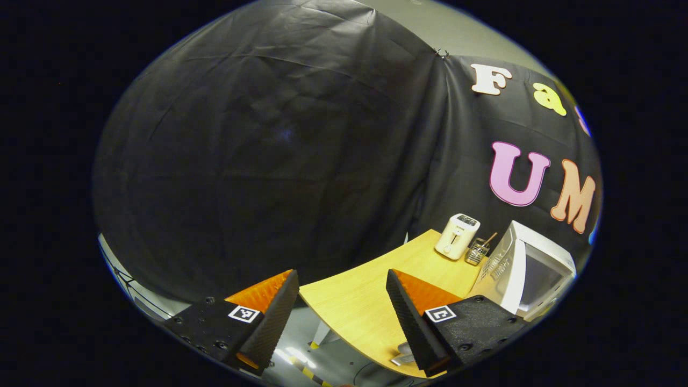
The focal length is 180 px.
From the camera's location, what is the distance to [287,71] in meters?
0.29

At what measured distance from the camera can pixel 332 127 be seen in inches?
17.41

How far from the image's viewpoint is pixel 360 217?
641mm

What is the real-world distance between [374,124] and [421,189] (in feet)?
1.63

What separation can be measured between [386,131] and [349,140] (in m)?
0.18

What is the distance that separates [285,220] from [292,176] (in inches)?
5.71

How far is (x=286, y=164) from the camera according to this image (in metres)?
0.41

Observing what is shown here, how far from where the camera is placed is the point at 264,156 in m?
0.37

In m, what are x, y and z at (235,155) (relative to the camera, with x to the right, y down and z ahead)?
(-0.245, -0.106, 0.322)

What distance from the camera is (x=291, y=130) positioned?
379mm

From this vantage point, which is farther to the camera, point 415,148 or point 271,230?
point 415,148

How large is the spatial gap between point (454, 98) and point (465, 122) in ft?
0.61

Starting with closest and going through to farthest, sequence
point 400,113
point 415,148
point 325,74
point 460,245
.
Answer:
point 325,74, point 460,245, point 400,113, point 415,148

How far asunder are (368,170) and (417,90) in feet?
1.75

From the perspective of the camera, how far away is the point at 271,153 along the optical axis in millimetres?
375

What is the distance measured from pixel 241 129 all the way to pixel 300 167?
192 mm

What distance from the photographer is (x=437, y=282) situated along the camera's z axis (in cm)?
39.3

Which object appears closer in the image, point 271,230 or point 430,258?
point 271,230

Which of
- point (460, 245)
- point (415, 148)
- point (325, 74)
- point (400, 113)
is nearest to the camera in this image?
point (325, 74)

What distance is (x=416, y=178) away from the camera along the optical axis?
2.570 ft

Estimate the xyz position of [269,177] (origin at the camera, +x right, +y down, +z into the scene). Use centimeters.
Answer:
(-18.4, -5.6, 39.4)

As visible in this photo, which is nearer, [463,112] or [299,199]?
[299,199]

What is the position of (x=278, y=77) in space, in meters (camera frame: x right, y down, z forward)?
(-0.157, -0.324, 0.292)
